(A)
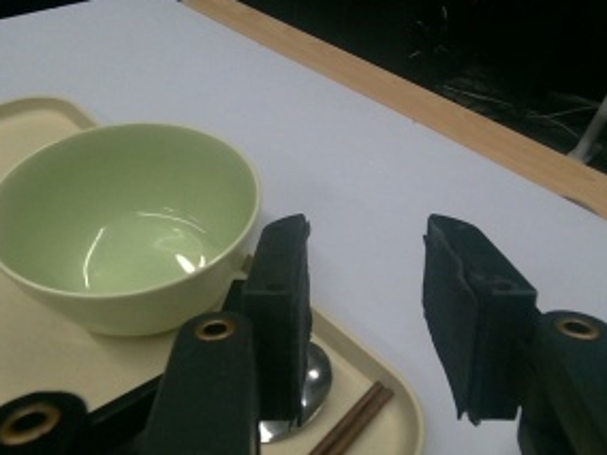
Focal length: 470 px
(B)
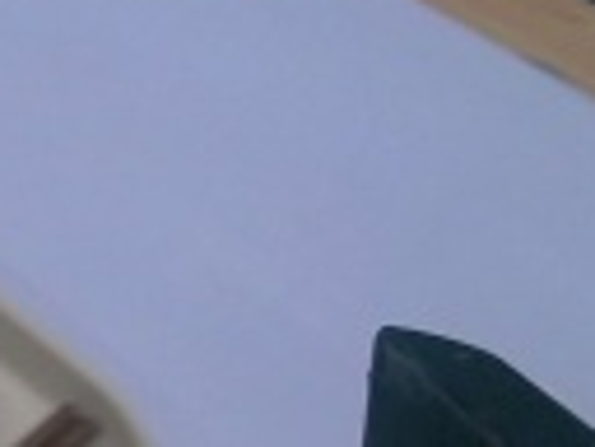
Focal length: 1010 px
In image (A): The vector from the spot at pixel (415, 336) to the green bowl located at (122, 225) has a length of 18.4 cm.
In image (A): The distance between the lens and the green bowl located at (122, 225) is 28.6 cm.
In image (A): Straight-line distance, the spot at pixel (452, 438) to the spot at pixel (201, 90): 34.1 cm.
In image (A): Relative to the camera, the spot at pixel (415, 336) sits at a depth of 25.5 cm.
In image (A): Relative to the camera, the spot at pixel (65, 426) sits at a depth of 5.5 cm.
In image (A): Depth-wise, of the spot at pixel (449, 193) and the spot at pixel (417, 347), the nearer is the spot at pixel (417, 347).
